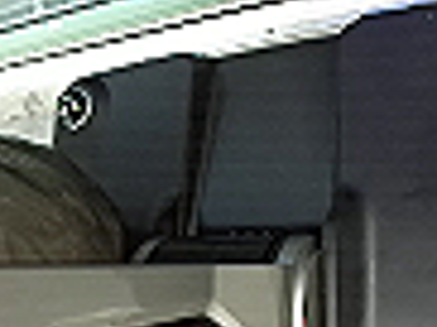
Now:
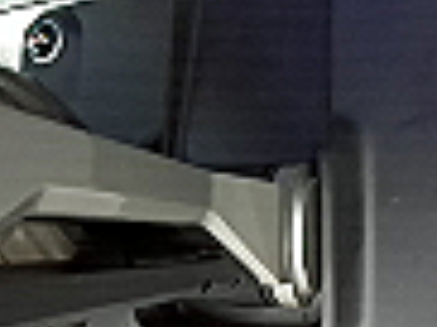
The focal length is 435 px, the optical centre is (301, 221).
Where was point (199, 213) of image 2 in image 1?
[202, 306]
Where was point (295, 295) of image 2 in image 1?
out of view
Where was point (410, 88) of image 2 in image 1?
[413, 162]
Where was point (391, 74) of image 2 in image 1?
[395, 148]
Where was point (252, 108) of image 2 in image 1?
[264, 175]
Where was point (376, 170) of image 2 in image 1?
[381, 241]
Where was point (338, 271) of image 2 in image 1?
out of view
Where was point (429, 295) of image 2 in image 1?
out of view
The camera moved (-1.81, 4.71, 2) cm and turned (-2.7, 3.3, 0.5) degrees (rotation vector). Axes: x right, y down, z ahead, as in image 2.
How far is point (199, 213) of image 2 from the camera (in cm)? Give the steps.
Same point in image 1: (202, 306)
Lens distortion: small
Without the rotation = (202, 306) rotated by (2.7, -3.3, -0.5) degrees = (177, 287)
Parallax in y = 287 - 213 = 74 px
Pixels from centre = 287 - 221 = 66 px
Depth = (focal length × move down - pixels from centre × move ahead) / parallax = (435 × 4.71 - 66 × 2) / 74 = (2048.85 - 132) / 74 = 1916.85 / 74 = 25.9 cm
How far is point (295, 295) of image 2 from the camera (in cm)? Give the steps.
Same point in image 1: out of view, so can't triangulate
Depth ≈ 34.5 cm
